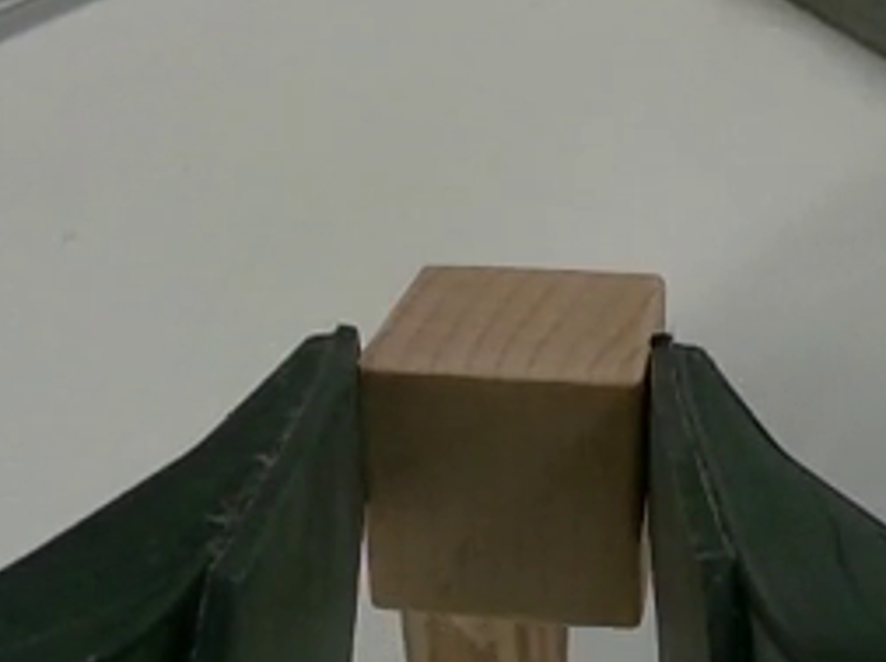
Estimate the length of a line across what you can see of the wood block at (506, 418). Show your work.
Real span: about 3.8 cm
Endpoints: (493, 615), (517, 273)
Apparent span = sqrt((517 - 493)^2 + (615 - 273)^2) = 343 px
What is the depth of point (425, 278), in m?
0.161
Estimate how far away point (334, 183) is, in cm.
57.0
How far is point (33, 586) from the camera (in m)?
0.082
